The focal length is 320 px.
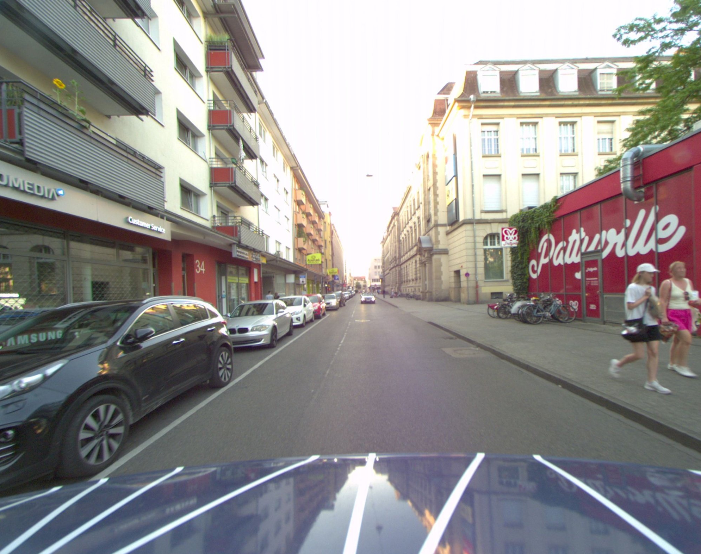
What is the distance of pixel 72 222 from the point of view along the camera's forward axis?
7270mm

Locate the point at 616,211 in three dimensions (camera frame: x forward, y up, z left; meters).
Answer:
(9.85, 2.09, -8.62)

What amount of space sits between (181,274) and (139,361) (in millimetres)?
10602

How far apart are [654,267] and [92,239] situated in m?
15.6

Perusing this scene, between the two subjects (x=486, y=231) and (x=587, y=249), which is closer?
(x=587, y=249)

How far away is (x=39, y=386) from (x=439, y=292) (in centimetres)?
3189

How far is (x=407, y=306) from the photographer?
29.2 meters

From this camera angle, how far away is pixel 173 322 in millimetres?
5088

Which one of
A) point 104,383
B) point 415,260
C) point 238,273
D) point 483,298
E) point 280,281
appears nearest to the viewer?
point 104,383

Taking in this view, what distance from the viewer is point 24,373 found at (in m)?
3.22

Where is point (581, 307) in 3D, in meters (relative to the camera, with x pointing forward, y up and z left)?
(11.51, -1.15, -8.81)

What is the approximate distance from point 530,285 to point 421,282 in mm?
28503

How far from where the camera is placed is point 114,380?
3.44m

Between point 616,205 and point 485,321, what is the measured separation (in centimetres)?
698

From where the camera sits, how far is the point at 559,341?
8477 millimetres

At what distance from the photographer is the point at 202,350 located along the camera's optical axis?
5.16 metres

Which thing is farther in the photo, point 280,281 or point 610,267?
point 280,281

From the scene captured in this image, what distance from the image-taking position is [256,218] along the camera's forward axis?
2323 centimetres

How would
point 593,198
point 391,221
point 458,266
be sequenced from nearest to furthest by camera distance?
1. point 593,198
2. point 458,266
3. point 391,221

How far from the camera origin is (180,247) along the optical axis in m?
11.2

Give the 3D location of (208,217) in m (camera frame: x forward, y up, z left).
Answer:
(15.97, 2.77, 6.68)

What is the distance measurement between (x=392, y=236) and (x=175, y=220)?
2753 inches

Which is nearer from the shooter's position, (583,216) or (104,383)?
(104,383)
